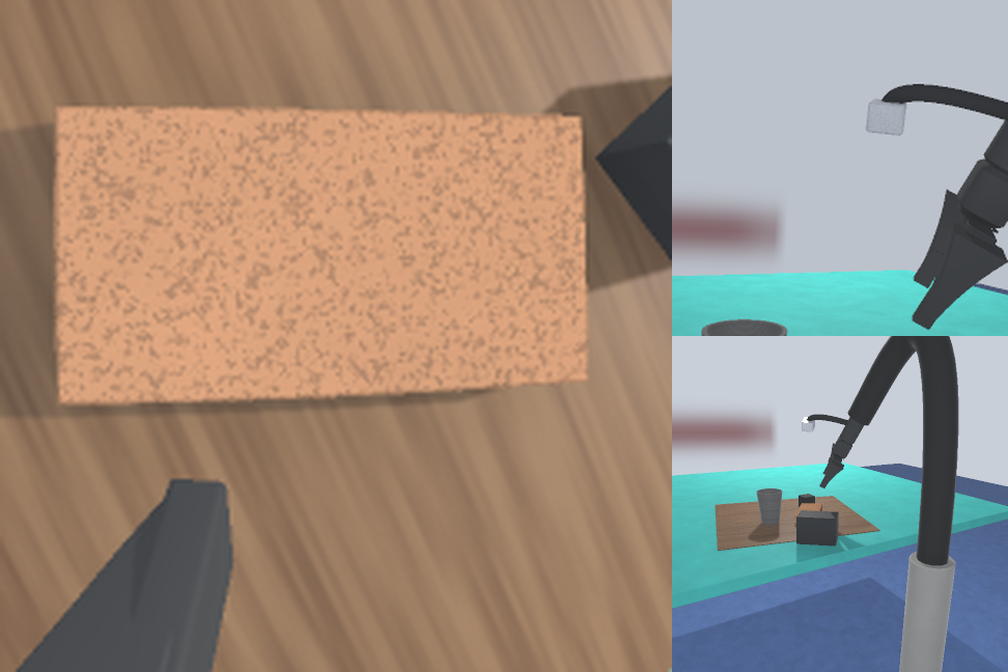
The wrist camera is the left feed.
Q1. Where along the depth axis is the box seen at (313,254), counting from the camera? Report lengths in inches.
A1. It's about 9.1in away.

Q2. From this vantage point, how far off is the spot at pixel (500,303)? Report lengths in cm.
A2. I'd estimate 24.1cm.

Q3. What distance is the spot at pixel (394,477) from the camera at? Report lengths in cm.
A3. Depth: 26.3cm.

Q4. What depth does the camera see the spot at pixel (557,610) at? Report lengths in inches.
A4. I'd estimate 10.8in.

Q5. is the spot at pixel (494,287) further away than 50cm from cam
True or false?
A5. false

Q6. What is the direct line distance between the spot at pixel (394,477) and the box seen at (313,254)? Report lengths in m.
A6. Estimated: 0.065m.

